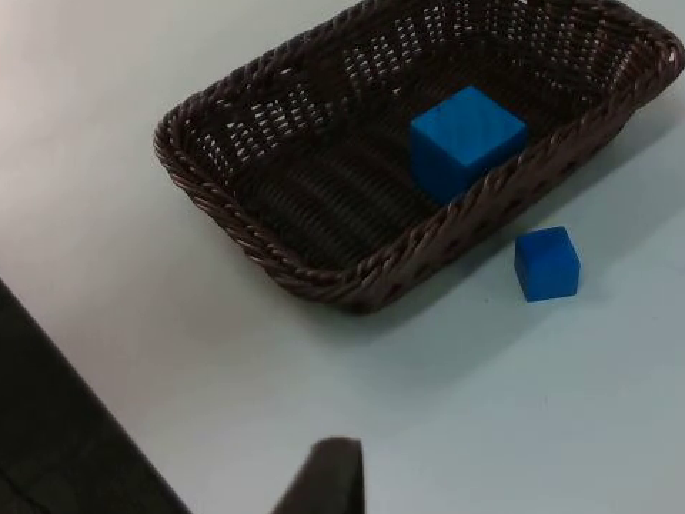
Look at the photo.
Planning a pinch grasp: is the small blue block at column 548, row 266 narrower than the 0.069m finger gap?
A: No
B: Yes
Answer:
B: Yes
